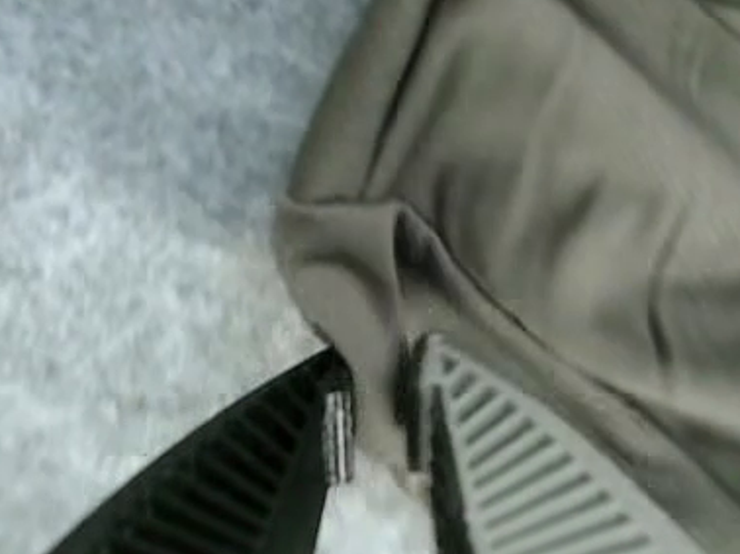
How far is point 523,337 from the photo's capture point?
13.5 cm

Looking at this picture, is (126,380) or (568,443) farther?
(126,380)

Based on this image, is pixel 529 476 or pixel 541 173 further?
pixel 541 173

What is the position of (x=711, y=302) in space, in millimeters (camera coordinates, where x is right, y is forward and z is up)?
(50, 130, -4)

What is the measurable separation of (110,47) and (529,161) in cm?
6.1

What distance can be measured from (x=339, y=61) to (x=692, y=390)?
0.237 feet

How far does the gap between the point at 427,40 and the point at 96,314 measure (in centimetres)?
6.7

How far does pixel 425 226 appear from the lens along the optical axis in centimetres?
13.1

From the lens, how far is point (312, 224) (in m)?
0.131

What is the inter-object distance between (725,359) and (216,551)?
8.1cm

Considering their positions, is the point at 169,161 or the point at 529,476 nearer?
the point at 529,476

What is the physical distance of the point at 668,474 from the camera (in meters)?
0.142

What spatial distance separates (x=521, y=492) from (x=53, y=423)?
89 millimetres

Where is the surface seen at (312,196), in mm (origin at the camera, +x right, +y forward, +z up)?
(-8, 130, 12)

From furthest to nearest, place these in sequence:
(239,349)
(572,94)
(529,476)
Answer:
(239,349) → (572,94) → (529,476)

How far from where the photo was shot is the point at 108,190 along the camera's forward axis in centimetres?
13.3

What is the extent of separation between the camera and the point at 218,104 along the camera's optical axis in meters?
0.127

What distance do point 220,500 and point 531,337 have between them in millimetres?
57

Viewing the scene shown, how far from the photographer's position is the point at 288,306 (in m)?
0.140

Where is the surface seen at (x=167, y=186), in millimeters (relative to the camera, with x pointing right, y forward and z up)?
(-30, 132, 13)

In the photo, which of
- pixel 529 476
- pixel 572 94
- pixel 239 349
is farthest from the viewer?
pixel 239 349

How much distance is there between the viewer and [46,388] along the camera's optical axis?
5.83 inches

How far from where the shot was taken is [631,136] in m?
0.122
